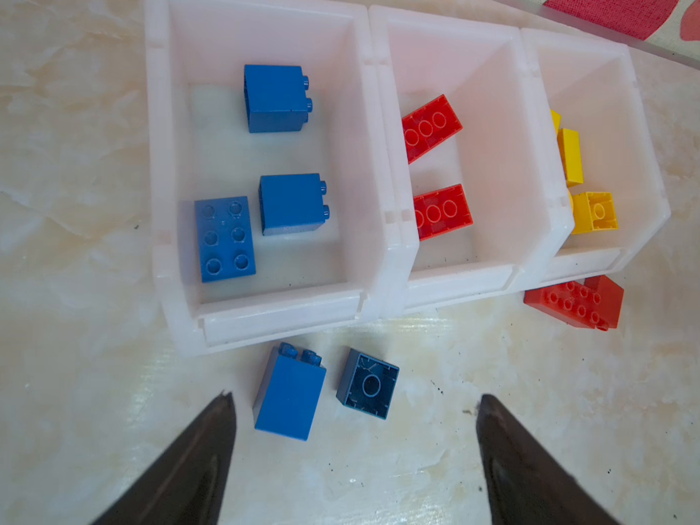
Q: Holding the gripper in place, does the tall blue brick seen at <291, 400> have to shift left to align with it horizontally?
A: No.
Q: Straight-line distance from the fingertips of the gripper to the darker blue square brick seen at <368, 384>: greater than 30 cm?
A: No.
